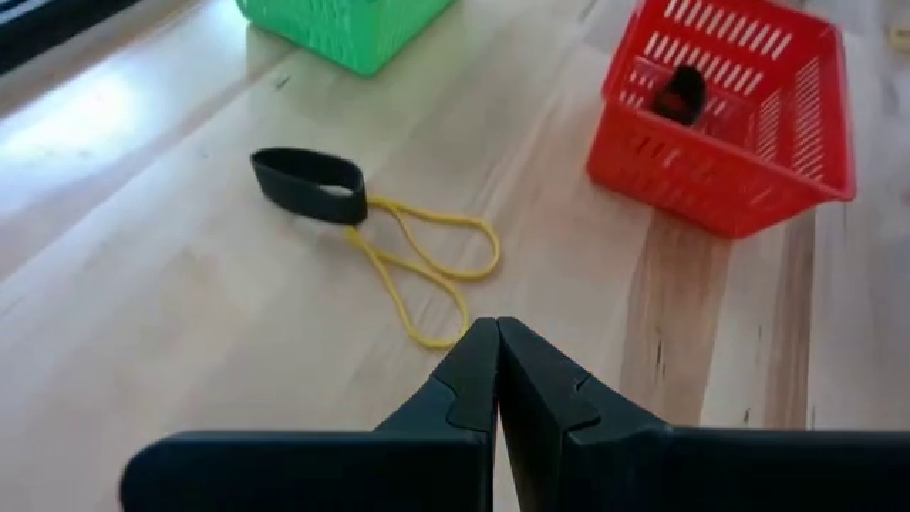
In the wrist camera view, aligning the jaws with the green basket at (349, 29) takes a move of 6.6 cm to the left and 8.6 cm up.
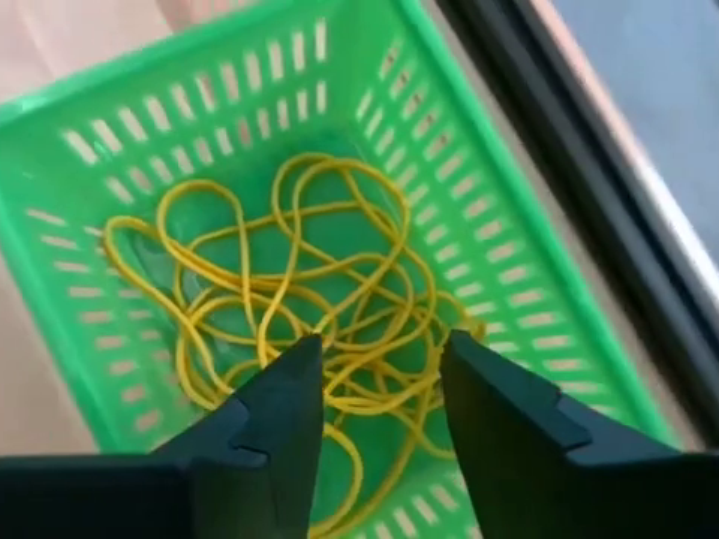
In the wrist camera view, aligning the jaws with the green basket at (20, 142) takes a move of 8.4 cm to the left and 4.4 cm up.
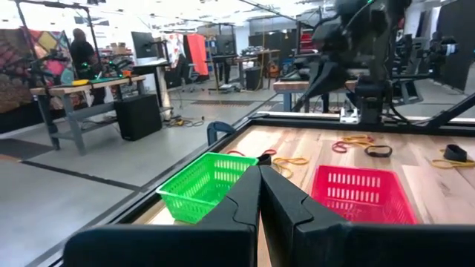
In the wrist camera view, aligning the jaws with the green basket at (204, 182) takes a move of 7.7 cm to the left and 18.3 cm down.
